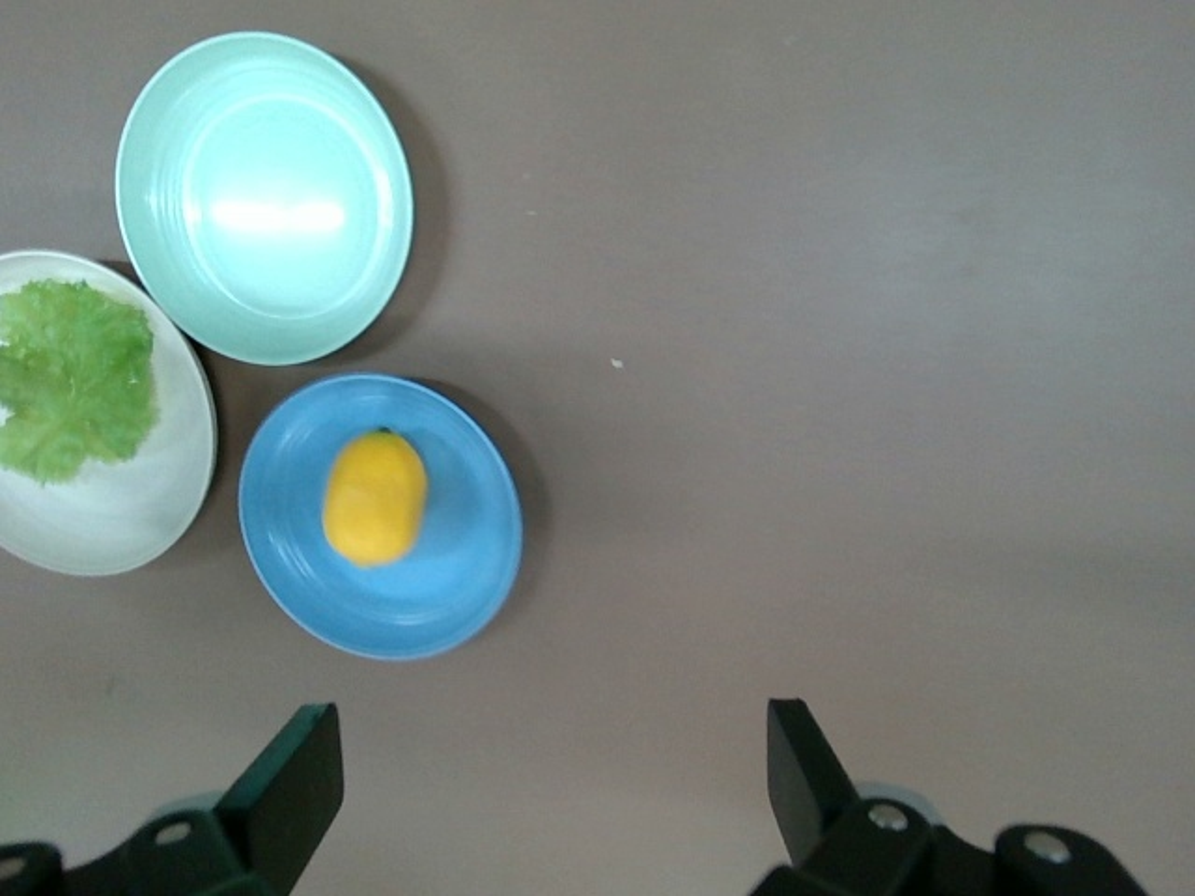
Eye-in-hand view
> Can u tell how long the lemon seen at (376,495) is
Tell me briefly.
Probably 84 mm.
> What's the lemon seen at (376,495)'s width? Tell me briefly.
About 59 mm, judging by the image.
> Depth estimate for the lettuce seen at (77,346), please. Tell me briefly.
Estimated at 458 mm.
